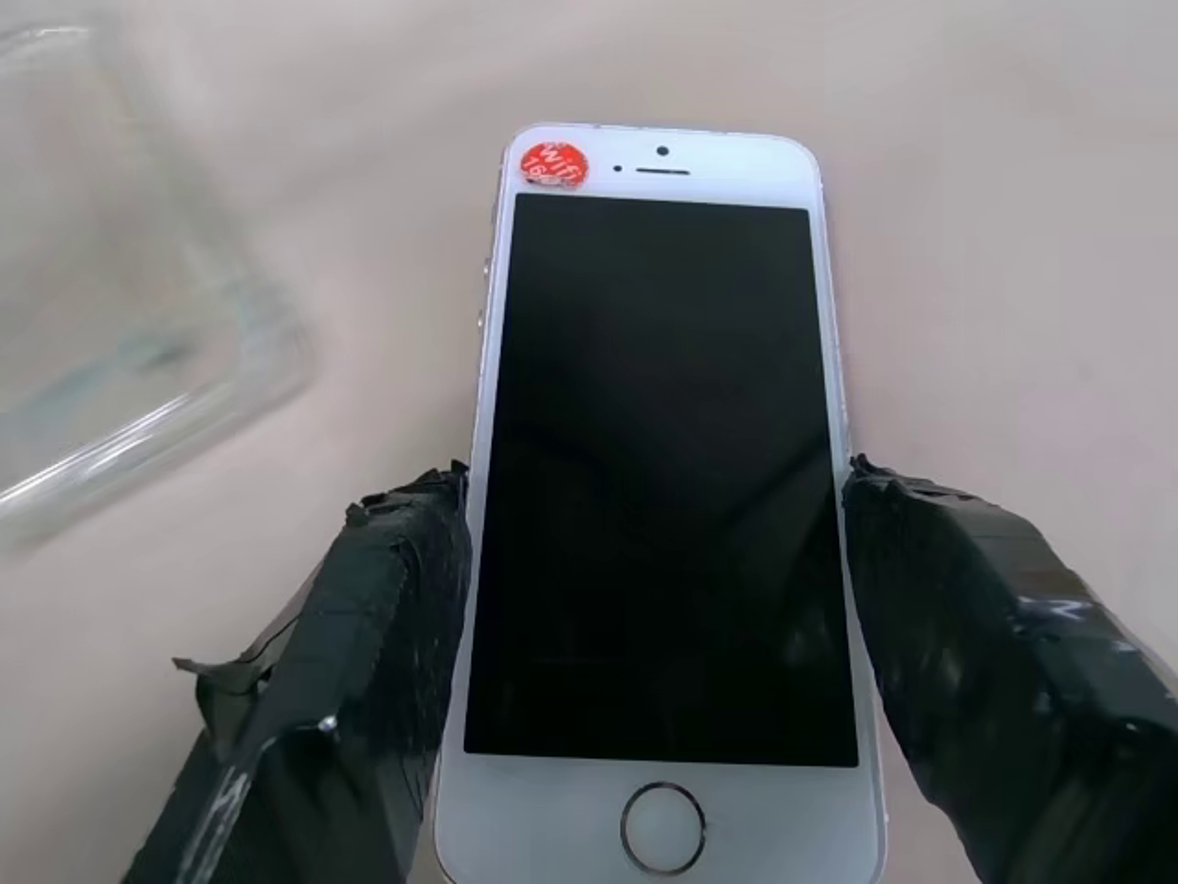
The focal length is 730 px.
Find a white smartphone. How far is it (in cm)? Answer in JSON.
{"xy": [663, 479], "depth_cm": 10.2}
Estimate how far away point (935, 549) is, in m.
0.07
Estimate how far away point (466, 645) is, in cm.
9.4
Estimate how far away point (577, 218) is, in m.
0.12
